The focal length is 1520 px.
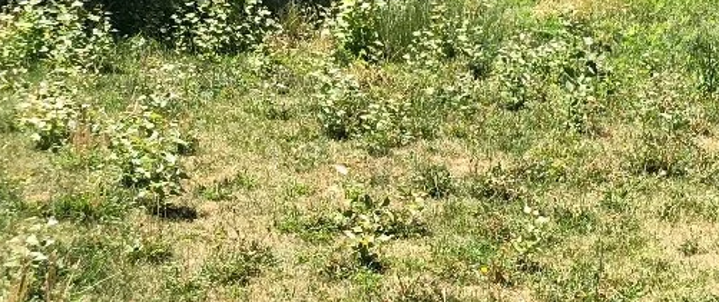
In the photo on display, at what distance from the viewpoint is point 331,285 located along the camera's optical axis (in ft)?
20.4

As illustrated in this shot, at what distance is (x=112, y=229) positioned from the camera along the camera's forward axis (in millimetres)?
6829

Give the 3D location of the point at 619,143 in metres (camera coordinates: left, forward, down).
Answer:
(-1.39, 8.06, -0.04)

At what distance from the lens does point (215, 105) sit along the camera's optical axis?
8989 mm

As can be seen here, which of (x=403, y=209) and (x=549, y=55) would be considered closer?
(x=403, y=209)

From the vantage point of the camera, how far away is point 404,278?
627 cm

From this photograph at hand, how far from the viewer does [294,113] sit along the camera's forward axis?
29.0ft

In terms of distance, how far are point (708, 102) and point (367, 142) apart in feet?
6.81

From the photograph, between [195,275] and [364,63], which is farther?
[364,63]

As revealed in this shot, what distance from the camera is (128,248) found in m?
6.51

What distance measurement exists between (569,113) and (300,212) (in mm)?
2057

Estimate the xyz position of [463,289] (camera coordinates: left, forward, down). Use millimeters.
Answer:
(-421, 6139, 564)

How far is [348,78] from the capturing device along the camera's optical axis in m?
8.88

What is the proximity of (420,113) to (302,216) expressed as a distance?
185 centimetres

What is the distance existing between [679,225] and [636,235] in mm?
261

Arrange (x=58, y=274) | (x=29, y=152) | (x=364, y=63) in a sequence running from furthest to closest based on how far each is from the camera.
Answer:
(x=364, y=63) > (x=29, y=152) > (x=58, y=274)

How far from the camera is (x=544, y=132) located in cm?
835

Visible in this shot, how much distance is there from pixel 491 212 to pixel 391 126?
4.79ft

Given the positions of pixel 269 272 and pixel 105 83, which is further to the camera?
pixel 105 83

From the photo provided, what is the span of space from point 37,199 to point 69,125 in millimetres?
1039

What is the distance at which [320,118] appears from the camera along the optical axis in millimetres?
8619

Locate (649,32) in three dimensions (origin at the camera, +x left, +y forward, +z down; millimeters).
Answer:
(-1983, 10281, -813)

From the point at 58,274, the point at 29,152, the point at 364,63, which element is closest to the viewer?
the point at 58,274
